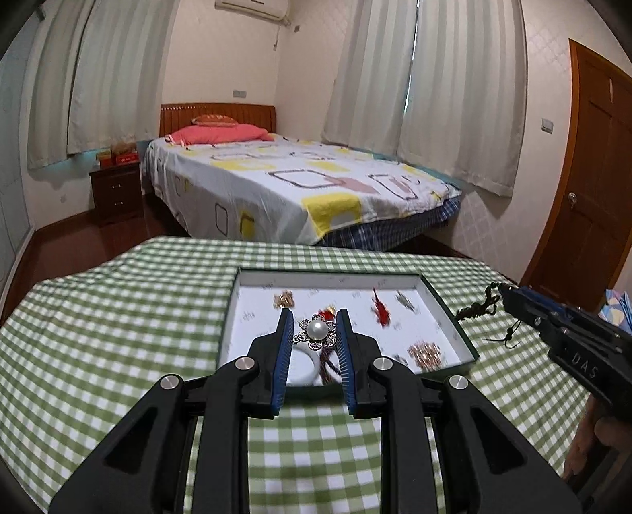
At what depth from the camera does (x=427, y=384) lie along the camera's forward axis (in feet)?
0.23

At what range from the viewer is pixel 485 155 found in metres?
1.25

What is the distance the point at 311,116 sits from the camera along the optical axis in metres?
2.26

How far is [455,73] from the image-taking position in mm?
1147

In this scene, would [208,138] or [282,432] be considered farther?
[208,138]

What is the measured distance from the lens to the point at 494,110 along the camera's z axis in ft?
3.56

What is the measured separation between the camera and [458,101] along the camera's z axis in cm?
121.9

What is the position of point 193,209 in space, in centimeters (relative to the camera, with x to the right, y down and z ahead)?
(-57.7, -22.2, 105.3)

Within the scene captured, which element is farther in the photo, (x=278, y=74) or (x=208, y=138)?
(x=278, y=74)

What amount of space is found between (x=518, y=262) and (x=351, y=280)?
5.433 ft

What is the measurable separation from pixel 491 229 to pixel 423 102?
3.363 feet

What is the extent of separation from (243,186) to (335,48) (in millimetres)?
2136

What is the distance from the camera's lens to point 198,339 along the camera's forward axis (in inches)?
11.26

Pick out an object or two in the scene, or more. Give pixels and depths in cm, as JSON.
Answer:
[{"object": "shallow tray", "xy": [449, 320], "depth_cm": 33.9}, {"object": "worktop", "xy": [126, 318], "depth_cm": 28.1}]

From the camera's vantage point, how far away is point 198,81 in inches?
70.34

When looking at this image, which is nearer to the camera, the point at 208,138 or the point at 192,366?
the point at 192,366

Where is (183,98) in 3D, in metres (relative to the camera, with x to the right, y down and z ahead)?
(-1.276, -1.524, 1.778)

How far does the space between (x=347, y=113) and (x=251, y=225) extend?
66.58 inches
